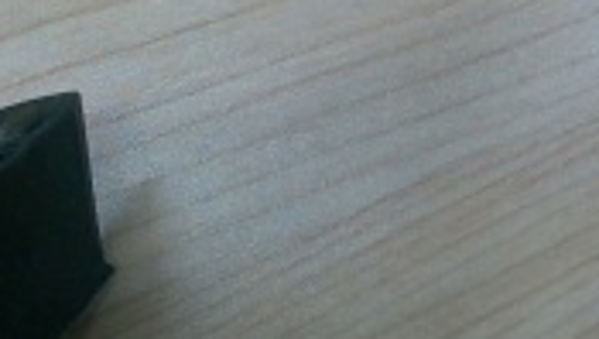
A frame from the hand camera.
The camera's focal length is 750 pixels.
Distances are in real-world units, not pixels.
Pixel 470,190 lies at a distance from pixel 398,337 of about 2cm.
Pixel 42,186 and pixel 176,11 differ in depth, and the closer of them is pixel 42,186.
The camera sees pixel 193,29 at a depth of 11cm.
